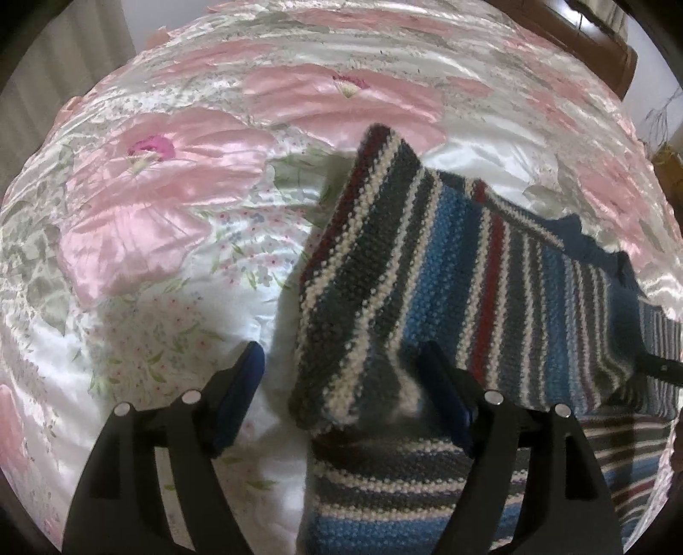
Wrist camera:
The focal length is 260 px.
Query: Looking at this photo, would you say the surface at column 401, row 430 is nearer to the camera than the surface at column 468, row 129?
Result: yes
Query: Is the separation between the pink floral satin bedspread at column 170, row 204 and the camera under 8 in?
Result: yes
Query: Can you measure the surface at column 437, row 65 to the surface at column 396, row 83? Reply in plain English.
Result: The Euclidean distance from the surface at column 437, row 65 to the surface at column 396, row 83 measures 5.2 in.
